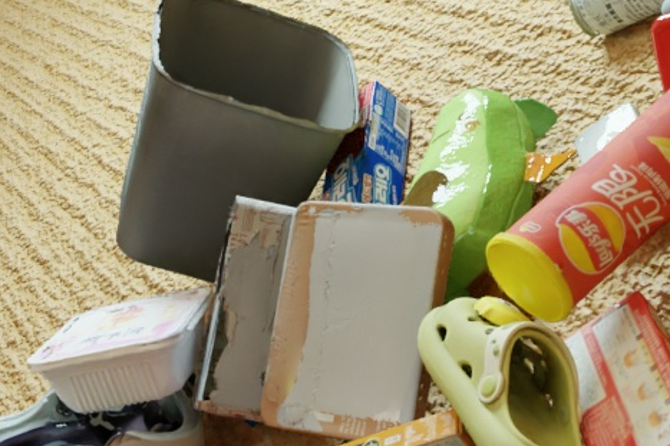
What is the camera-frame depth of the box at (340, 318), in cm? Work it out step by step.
Opposite edges: (349, 203), (302, 433)
True span parallel to the image plane ≈ 18.4 cm
Span in pixels = √((349 - 302)² + (433 - 203)²) = 235 px
Focal length ≈ 1320 px
Depth = focal length × true span / span in pixels = 1320 × 18.4 / 235 = 103.4 cm
